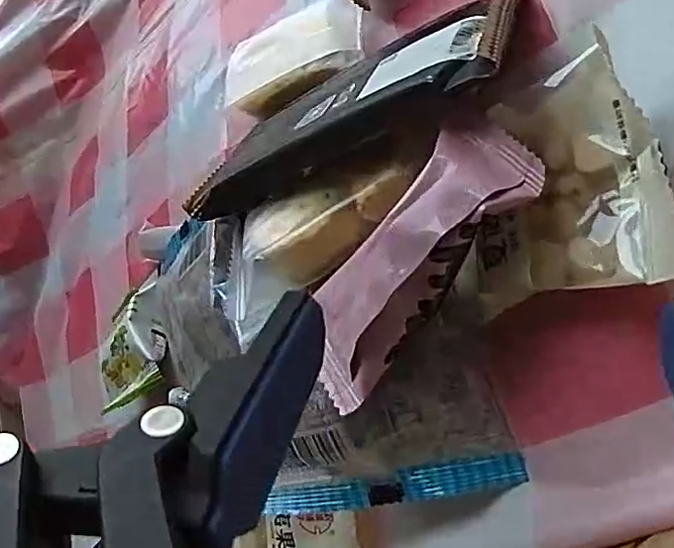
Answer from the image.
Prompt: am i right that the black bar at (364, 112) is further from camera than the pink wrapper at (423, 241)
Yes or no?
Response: yes

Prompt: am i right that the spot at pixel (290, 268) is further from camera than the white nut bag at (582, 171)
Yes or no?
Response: yes

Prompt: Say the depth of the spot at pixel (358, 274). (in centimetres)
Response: 15.7 cm

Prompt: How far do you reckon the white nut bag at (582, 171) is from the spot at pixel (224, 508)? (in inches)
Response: 4.4 in

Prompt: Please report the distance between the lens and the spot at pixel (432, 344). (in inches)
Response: 6.7 in

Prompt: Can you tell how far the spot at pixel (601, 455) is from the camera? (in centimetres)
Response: 14.7 cm

